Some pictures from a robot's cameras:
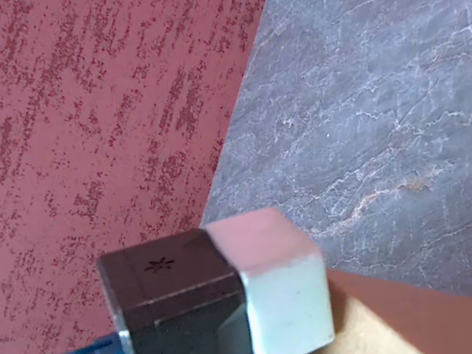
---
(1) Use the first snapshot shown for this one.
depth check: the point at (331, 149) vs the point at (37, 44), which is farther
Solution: the point at (37, 44)
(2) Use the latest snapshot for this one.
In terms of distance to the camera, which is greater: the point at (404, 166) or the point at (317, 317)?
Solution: the point at (404, 166)
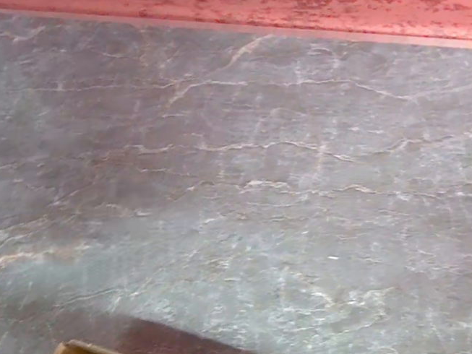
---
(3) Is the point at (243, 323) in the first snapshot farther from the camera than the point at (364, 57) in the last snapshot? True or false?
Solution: false
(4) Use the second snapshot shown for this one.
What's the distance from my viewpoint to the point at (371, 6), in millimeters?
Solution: about 469 millimeters
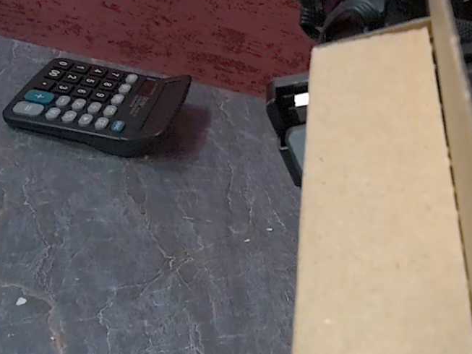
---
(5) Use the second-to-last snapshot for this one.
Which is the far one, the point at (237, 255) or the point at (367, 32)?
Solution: the point at (367, 32)
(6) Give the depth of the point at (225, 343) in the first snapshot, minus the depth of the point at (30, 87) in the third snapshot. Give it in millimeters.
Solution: -474 millimeters
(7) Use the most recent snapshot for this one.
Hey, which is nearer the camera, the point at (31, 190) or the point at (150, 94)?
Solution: the point at (31, 190)
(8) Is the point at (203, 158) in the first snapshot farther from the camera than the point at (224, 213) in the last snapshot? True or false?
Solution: true
